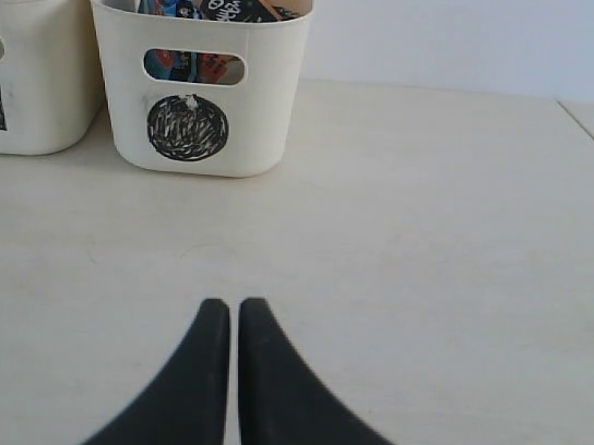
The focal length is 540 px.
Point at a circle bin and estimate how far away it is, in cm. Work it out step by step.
Location: (248, 113)
Endpoints: (103, 64), (300, 64)
Span in the image = 300 - 103 = 197 px
Physical span ≈ 15.7 cm
Distance = focal length · physical span / span in the image = 540 · 15.7 / 197 = 43.0 cm
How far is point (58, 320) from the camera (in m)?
0.339
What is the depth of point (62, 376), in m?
0.307
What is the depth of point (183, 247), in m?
0.401
